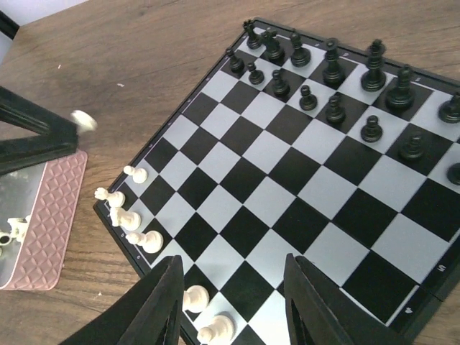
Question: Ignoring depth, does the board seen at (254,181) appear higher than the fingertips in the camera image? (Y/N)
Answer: Y

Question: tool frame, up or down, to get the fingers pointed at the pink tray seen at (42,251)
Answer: Down

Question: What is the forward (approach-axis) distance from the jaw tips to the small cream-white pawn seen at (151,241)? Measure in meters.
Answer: About 0.124 m

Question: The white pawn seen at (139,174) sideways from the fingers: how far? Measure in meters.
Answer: 0.094 m to the left

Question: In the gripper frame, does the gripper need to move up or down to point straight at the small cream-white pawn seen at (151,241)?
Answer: Down

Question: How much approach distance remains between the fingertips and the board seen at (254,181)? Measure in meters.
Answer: About 0.143 m

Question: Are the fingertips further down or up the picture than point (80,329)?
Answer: Up

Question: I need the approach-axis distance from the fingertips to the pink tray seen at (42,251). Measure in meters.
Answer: About 0.156 m

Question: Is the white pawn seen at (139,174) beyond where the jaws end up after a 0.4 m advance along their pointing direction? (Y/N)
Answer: N

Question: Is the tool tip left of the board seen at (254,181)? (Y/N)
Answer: Y

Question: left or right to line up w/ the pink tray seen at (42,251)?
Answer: Left

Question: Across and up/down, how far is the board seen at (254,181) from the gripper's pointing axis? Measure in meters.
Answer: 0.019 m to the right, then 0.037 m down

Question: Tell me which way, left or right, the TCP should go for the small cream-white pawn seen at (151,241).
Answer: Left

